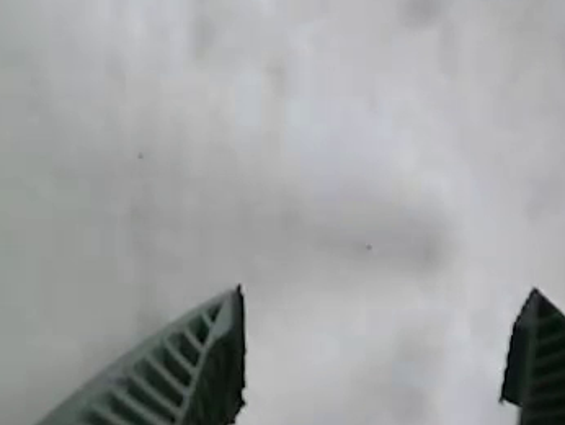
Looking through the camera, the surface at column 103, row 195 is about 0.153 metres away.
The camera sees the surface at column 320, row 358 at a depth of 0.151 metres.
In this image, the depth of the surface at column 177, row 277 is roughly 0.153 metres.
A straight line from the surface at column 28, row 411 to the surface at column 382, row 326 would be 0.080 metres long.
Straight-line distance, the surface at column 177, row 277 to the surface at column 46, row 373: 0.037 metres.
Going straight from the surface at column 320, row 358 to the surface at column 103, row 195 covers 0.056 metres.
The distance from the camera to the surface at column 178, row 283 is 0.154 metres.
